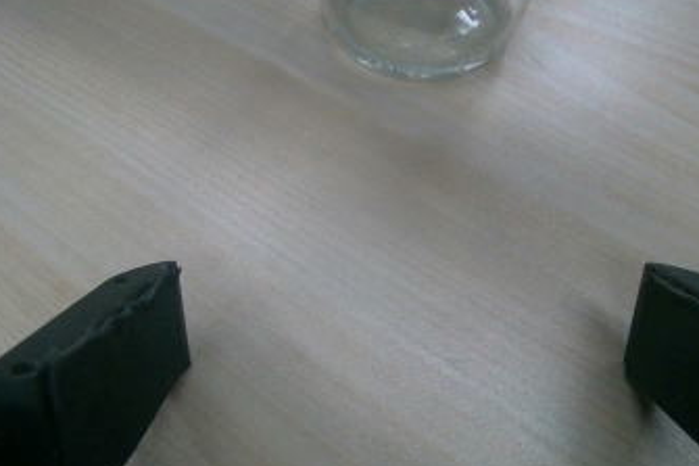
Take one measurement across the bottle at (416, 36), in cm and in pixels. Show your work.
True size ≈ 5.6 cm
Edge pixels: (334, 36), (510, 36)
Size in pixels = 510 - 334 = 176 px
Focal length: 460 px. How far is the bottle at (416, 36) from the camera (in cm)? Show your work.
Distance from the camera = focal length * true size / size in pixels = 460 * 5.6 / 176 = 14.6 cm
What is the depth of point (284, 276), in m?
0.107
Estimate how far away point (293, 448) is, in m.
0.090
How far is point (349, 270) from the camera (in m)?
0.108
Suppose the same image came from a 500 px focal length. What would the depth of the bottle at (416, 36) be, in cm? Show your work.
Distance from the camera = focal length * true size / size in pixels = 500 * 5.6 / 176 = 15.9 cm
